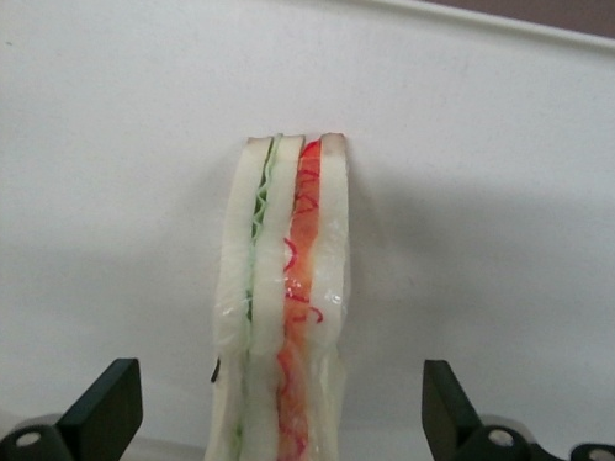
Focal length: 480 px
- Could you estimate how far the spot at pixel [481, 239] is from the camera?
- about 9 inches
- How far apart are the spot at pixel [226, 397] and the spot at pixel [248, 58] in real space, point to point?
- about 6 inches
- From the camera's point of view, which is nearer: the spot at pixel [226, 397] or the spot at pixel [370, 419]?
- the spot at pixel [226, 397]
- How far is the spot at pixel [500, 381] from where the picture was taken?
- about 10 inches
